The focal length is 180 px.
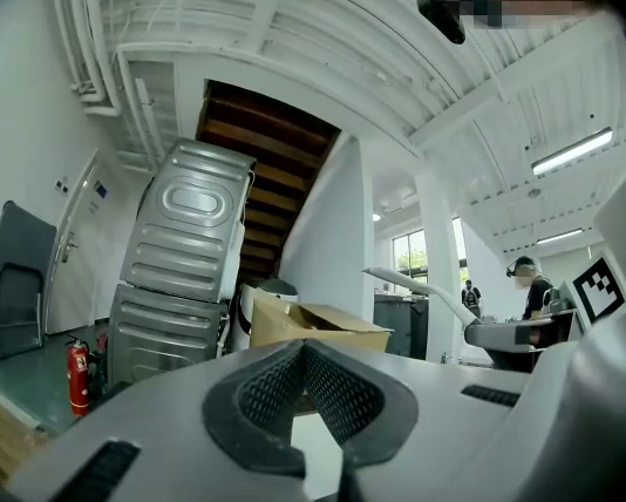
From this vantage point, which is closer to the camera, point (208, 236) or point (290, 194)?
point (208, 236)

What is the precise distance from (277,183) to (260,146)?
417 mm

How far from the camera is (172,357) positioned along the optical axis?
552mm

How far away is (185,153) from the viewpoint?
747mm

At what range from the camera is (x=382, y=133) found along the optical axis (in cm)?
136.4

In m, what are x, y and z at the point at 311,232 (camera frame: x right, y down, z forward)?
(-0.018, -0.202, 1.946)

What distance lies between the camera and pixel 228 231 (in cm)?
80.5

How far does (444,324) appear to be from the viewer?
1.252 metres

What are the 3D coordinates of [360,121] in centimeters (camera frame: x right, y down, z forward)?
(41.1, -108.4, 128.4)

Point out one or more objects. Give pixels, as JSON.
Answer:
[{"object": "squeegee", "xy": [415, 286]}]

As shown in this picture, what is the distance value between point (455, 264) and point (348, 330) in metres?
1.344

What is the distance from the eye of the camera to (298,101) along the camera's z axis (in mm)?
1141

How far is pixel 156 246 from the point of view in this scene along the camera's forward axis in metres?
0.617

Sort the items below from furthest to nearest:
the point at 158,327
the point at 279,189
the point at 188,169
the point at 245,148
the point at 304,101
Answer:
the point at 279,189
the point at 245,148
the point at 304,101
the point at 188,169
the point at 158,327

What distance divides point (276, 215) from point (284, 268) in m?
0.774

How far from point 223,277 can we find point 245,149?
1.323 m

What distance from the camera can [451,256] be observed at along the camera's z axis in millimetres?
1371

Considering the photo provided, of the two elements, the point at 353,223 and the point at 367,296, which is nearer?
the point at 367,296
